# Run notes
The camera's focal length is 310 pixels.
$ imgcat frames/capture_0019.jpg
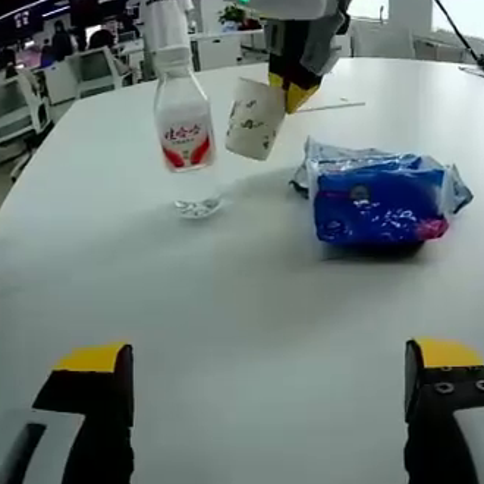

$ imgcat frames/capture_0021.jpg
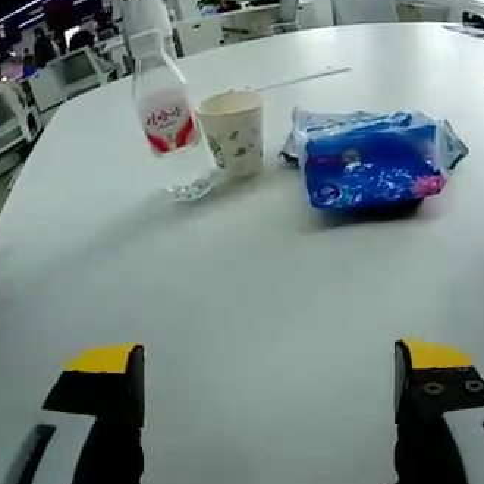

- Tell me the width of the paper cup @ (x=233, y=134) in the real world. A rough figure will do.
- About 6 cm, judging by the image.
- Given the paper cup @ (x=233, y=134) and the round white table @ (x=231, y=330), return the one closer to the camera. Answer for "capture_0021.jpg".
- The nearer one is the round white table.
